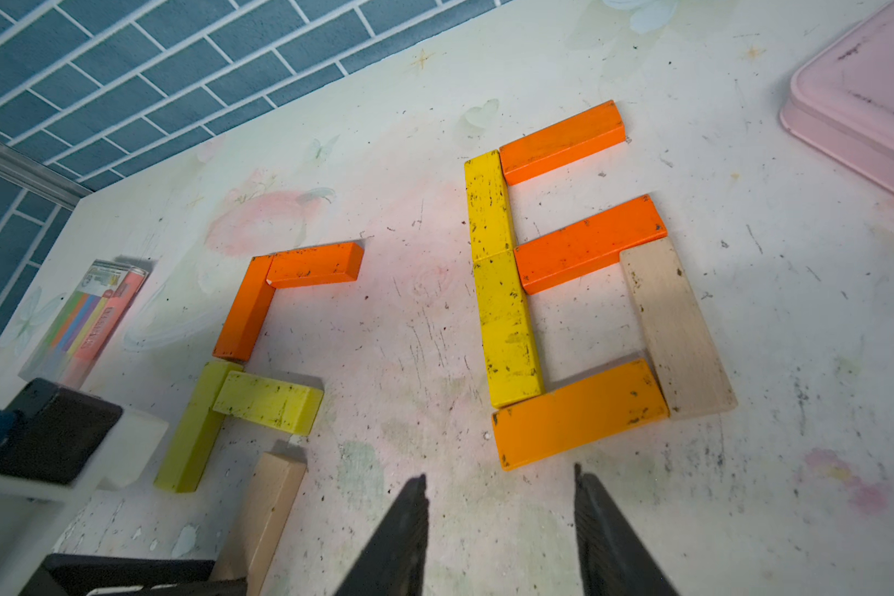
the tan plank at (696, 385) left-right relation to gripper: Right.
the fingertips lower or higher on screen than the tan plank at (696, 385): Lower.
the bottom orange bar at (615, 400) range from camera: 18.6 cm.
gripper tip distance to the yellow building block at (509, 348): 12.3 cm.
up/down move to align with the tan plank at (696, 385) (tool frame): 3.3 cm down.
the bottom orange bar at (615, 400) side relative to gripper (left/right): Right.
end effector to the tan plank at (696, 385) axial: 7.5 cm.
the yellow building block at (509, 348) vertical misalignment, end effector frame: 4.3 cm down.
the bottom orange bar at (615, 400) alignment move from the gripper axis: 6.2 cm right and 4.6 cm down.
